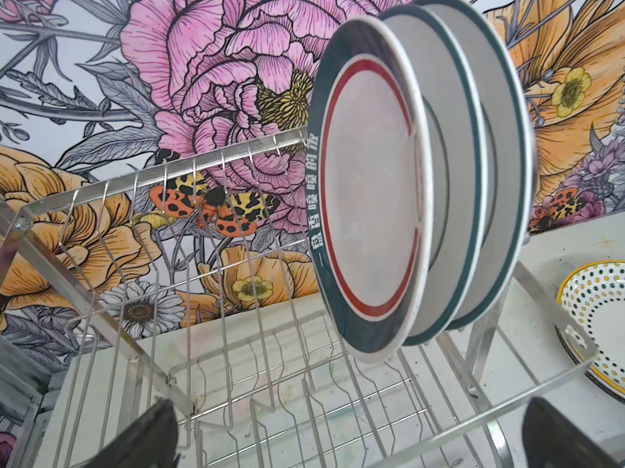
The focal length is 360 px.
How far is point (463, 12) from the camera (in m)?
0.158
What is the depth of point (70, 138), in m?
0.375
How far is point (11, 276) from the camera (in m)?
0.454
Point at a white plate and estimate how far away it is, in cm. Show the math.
Position in the image: (440, 65)
Endpoints: (427, 10), (451, 319)
Span in pixels = sqrt((451 - 427)^2 + (319 - 10)^2) = 310 px
Real span: about 12.7 cm
Depth = focal length * real span / span in pixels = 360 * 12.7 / 310 = 14.7 cm
